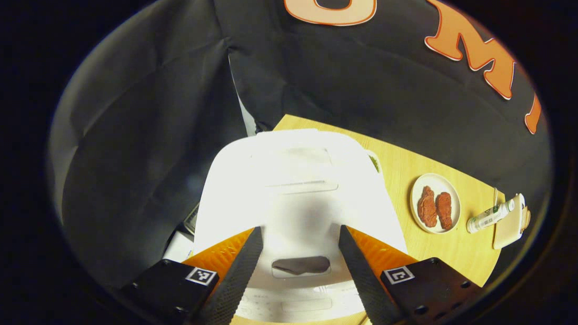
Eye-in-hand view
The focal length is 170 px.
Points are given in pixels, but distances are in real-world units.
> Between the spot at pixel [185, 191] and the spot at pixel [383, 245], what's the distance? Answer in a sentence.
The actual distance between the spot at pixel [185, 191] and the spot at pixel [383, 245] is close to 0.803m.
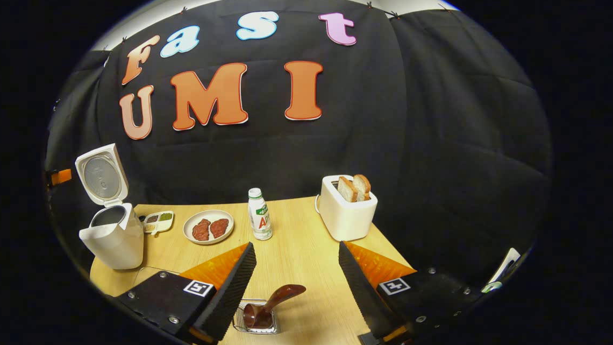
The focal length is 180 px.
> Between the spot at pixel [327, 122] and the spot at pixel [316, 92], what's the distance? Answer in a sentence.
The actual distance between the spot at pixel [327, 122] and the spot at pixel [316, 92] is close to 0.156m.
